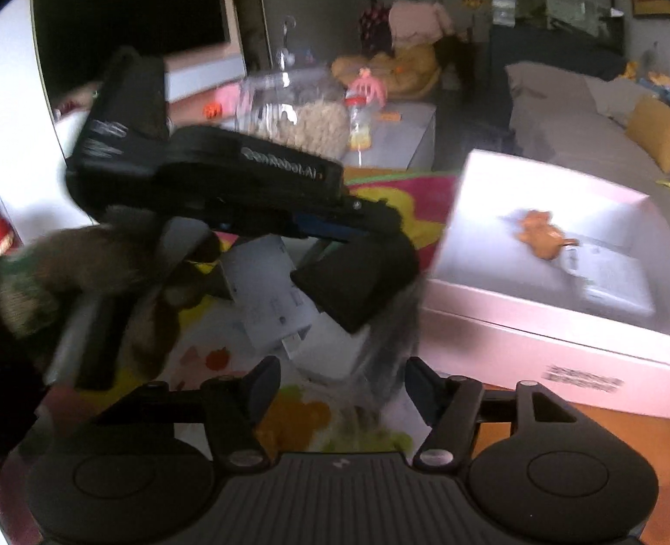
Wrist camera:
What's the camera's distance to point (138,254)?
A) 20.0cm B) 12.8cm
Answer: B
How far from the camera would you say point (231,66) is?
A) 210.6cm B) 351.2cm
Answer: A
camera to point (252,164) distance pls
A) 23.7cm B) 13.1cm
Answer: B
